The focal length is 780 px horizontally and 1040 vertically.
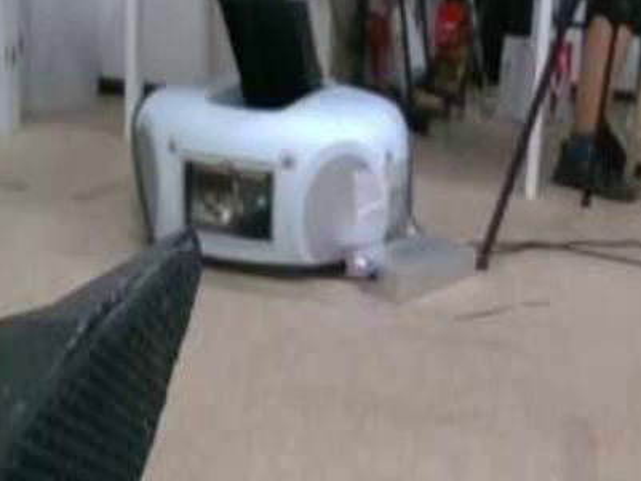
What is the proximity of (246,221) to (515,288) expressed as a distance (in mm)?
500

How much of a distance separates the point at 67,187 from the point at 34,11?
62.6cm

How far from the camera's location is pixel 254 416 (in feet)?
3.387

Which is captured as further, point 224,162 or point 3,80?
point 3,80

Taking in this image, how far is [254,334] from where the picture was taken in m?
1.245

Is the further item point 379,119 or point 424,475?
point 379,119

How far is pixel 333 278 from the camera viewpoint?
145.3 centimetres

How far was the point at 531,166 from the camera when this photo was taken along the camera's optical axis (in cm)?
202.3

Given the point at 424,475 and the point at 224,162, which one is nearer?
the point at 424,475

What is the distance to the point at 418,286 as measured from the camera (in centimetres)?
141.7

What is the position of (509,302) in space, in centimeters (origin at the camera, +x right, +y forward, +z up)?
(34.1, 138.2, -8.5)

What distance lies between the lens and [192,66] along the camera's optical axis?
8.364 feet

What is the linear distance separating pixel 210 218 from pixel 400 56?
4.489ft

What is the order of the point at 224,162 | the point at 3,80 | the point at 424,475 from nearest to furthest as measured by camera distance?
1. the point at 424,475
2. the point at 224,162
3. the point at 3,80

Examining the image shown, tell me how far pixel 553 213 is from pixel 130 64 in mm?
1124

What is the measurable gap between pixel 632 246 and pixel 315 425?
3.234 ft

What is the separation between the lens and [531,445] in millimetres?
977

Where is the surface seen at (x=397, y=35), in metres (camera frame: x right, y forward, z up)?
(0.266, 2.658, 0.521)

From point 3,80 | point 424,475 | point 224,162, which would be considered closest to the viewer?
point 424,475

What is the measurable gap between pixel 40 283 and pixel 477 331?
27.75 inches

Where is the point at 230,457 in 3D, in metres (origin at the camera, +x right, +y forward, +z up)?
(-0.098, 0.944, -0.189)

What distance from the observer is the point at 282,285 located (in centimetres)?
141.4

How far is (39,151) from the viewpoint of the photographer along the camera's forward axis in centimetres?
206.0
